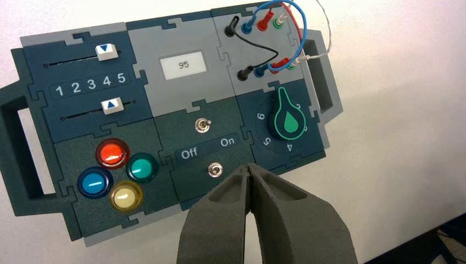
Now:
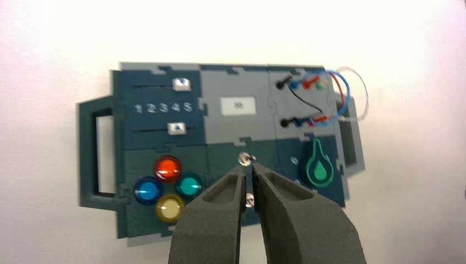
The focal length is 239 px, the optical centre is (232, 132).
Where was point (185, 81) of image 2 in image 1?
[108, 46]
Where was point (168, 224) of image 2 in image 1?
[128, 214]
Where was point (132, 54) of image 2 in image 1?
[50, 27]
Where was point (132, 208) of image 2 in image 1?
[80, 205]
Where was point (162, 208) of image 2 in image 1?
[117, 198]
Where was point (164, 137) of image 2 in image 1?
[99, 119]
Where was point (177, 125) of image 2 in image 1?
[110, 102]
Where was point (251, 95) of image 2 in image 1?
[197, 50]
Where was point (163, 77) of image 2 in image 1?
[81, 46]
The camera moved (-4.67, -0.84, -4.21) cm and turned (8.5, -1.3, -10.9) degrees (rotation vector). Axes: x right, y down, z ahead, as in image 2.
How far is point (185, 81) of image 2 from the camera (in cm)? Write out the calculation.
Same point in image 1: (108, 46)
Lens distortion: small
Without the rotation = (108, 46) rotated by (-8.5, 1.3, 10.9) degrees = (134, 65)
Parallax in x = 134 - 185 = -51 px
Pixels from centre = 134 - 232 = -98 px
Depth = (focal length · move right - pixels from centre · move ahead) / parallax = (239 · (-4.67) - (-98) · (-4.21)) / (-51) = (-1116.13 - 412.58) / (-51) = -1528.71 / (-51) = 30.0 cm
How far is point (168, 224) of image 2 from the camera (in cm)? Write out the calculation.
Same point in image 1: (128, 214)
Lens distortion: small
Without the rotation = (128, 214) rotated by (-8.5, 1.3, 10.9) degrees = (111, 232)
Parallax in x = 111 - 168 = -57 px
Pixels from centre = 111 - 232 = -121 px
Depth = (focal length · move right - pixels from centre · move ahead) / parallax = (239 · (-4.67) - (-121) · (-4.21)) / (-57) = (-1116.13 - 509.41) / (-57) = -1625.54 / (-57) = 28.5 cm
